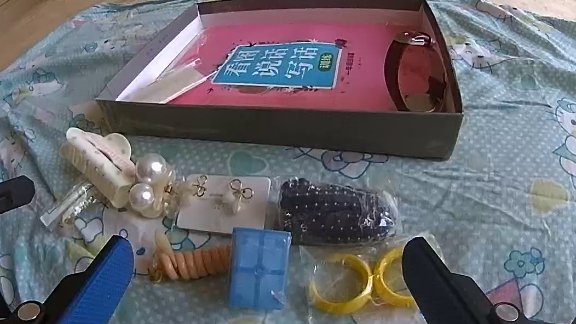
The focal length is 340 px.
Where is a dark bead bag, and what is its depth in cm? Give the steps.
Position in the image: (337, 212)
Endpoints: (330, 244), (341, 186)
Span in pixels = √((341 − 330)² + (244 − 186)²) = 59 px
Actual span ≈ 3.5 cm
Distance from the camera = focal length × actual span / span in pixels = 340 × 3.5 / 59 = 20.2 cm
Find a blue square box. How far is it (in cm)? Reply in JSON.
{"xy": [260, 270], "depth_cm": 16.6}
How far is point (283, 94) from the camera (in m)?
0.30
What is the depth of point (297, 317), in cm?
17.0
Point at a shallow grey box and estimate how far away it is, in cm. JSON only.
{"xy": [282, 136], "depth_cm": 24.5}
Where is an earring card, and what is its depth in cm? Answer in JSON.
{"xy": [224, 204], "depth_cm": 21.8}
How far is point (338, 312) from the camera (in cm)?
16.6
